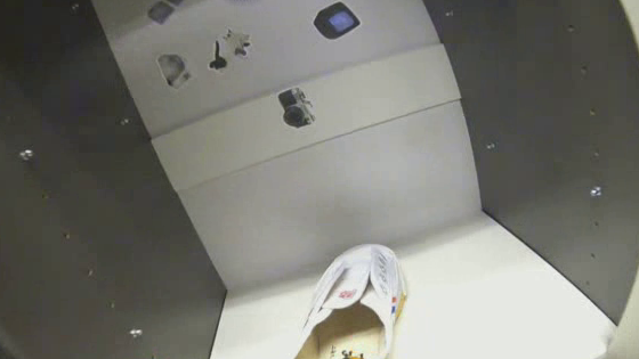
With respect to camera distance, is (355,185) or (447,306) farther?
(355,185)

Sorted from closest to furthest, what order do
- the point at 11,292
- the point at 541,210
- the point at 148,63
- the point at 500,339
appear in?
1. the point at 11,292
2. the point at 500,339
3. the point at 541,210
4. the point at 148,63

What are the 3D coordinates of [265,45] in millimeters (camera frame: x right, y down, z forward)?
(-52, -166, 374)

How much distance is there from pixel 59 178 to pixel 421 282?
33.0 centimetres

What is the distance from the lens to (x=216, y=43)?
367mm

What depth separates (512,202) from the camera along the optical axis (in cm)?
35.2

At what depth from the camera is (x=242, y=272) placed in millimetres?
435

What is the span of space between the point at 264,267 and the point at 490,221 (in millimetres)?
281

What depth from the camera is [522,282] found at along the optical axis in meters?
0.29

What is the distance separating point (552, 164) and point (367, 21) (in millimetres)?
251

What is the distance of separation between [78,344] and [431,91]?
0.42 metres

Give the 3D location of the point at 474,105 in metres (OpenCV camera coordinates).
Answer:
(0.168, -0.093, 0.372)

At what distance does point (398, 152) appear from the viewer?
1.355 feet

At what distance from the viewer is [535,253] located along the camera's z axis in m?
0.32

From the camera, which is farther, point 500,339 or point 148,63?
point 148,63

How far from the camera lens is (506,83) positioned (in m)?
0.29

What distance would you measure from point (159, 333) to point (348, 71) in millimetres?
342

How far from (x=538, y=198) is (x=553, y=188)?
3.2 cm

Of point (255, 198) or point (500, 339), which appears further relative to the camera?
point (255, 198)

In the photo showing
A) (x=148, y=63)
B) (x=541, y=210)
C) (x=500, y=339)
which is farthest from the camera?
(x=148, y=63)

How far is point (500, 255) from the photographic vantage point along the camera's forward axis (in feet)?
1.13

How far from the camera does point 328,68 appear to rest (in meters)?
0.39

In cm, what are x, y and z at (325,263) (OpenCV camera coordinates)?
(0.9, 11.5, 44.0)
